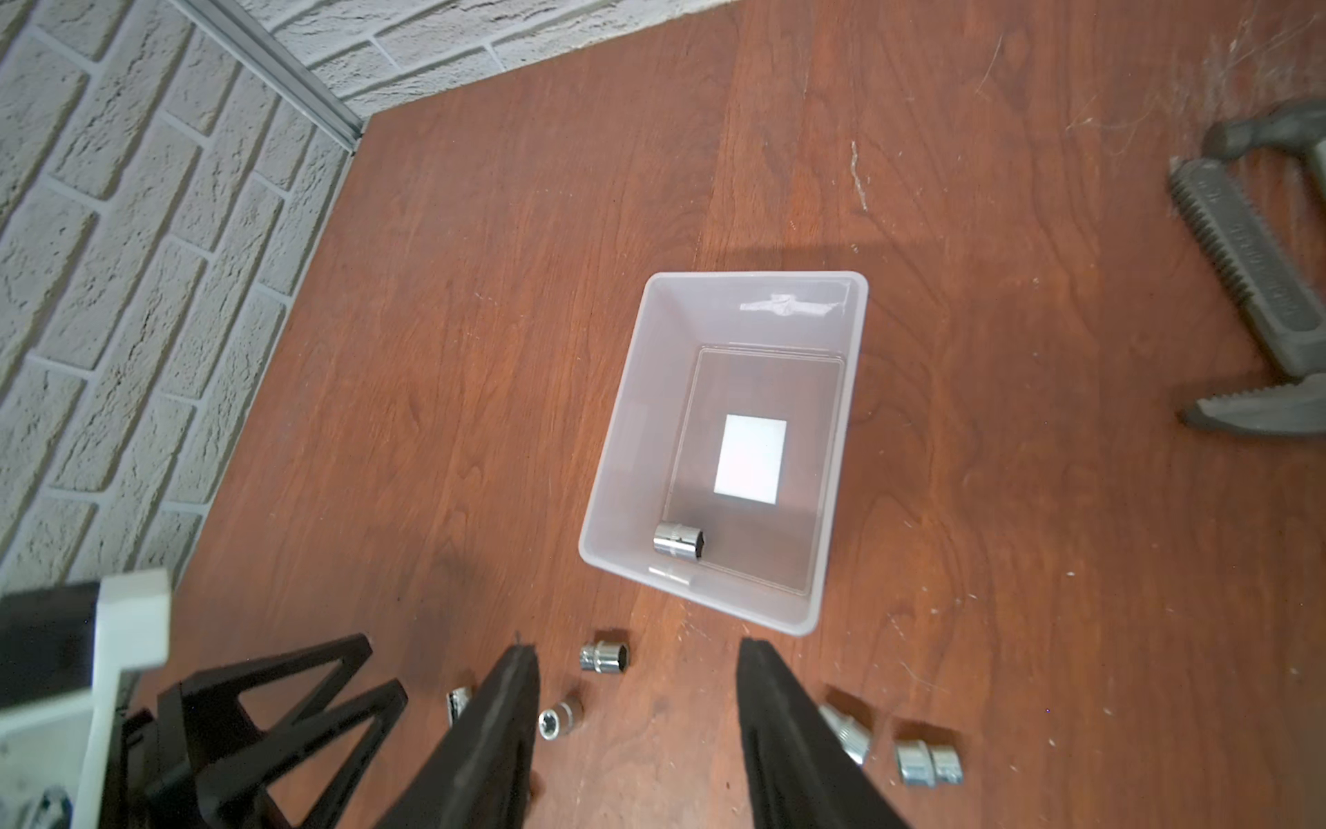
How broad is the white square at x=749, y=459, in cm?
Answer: About 3.6 centimetres across.
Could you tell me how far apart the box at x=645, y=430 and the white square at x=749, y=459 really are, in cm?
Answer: Around 6.4 centimetres, point to point.
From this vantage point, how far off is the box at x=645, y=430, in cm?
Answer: Approximately 26.3 centimetres.
